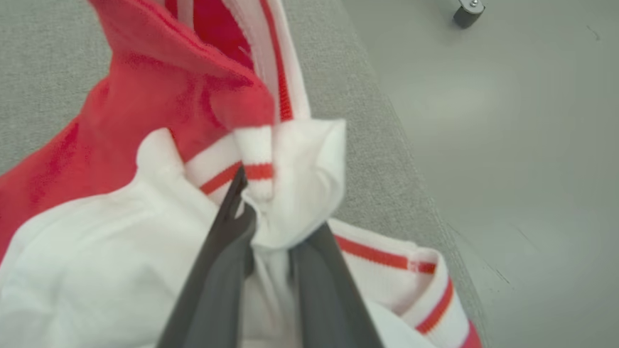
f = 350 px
1. At what distance from the camera does the spot at pixel (x=319, y=99) appear? Tell me briefly.
Maybe 24.4cm.
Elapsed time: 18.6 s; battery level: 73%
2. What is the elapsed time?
18.6 s
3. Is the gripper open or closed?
Closed, or nearly so, on the fabric
4. Measured from the camera, is the spot at pixel (x=467, y=175) farther than the spot at pixel (x=24, y=74)? Answer yes or no.
yes
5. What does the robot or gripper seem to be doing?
Handling a piece of clothing or fabric
6. 41cm: is the pale floor at (x=546, y=138) farther than that from the camera? Answer yes or no.
yes
7. In the actual world, the pale floor at (x=546, y=138) is how far from the spot at pixel (x=24, y=74)? Tell me briefly.
Around 75.2cm.
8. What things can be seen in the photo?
Red and white fabric, dark gripper fingers, a grey surface, a pale floor and a caster wheel
